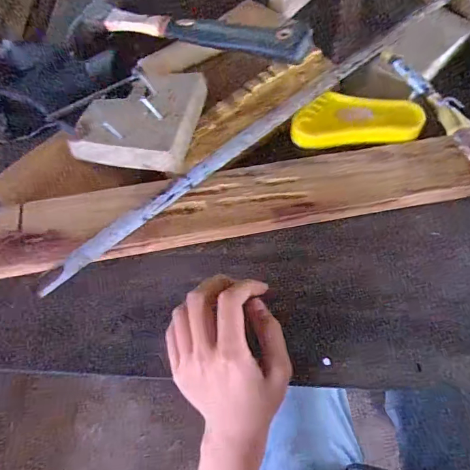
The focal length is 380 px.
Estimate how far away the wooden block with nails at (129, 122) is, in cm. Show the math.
Edges: (76, 122), (198, 122)
Real size ≈ 11.5 cm
Apparent size = 198 − 76 = 122 px
Distance = focal length × real size / apparent size = 380 × 11.5 / 122 = 35.8 cm
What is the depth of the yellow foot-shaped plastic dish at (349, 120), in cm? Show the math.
Edges: (291, 120), (426, 120)
Real size ≈ 13.3 cm
Apparent size = 426 − 291 = 135 px
Distance = focal length × real size / apparent size = 380 × 13.3 / 135 = 37.4 cm
